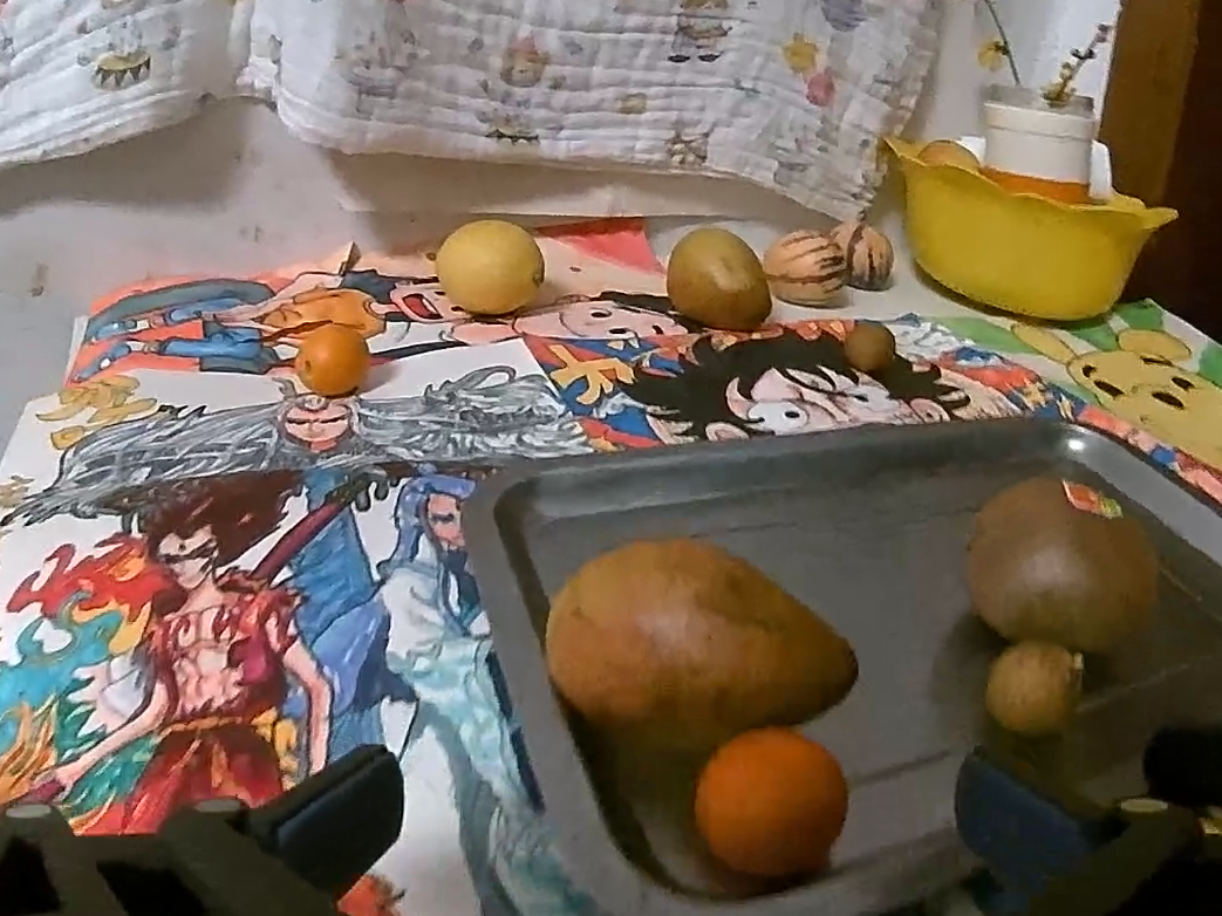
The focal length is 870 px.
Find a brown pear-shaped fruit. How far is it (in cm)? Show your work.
Pixel: (674, 648)
Edges: (559, 693), (797, 602)
Apparent span = sqrt((797 - 559)**2 + (693 - 602)**2) = 255 px
Actual span ~ 6.2 cm
Depth = focal length * actual span / apparent span = 870 * 6.2 / 255 = 21.2 cm
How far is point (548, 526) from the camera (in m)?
0.305
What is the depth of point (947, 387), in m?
0.458
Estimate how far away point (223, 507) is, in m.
0.273
